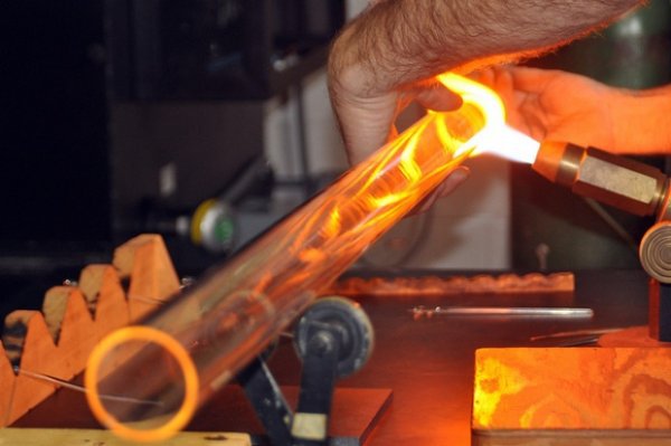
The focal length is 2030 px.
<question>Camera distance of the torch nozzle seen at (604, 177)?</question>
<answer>169.7 centimeters</answer>
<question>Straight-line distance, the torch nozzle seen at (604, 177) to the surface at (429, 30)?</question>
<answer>19.3 centimeters</answer>
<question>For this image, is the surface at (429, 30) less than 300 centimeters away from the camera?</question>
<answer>yes</answer>
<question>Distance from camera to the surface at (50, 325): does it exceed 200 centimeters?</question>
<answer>no</answer>
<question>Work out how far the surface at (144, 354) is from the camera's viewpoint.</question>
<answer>134.3 centimeters</answer>
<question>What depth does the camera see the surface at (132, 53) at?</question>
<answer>247.2 centimeters</answer>
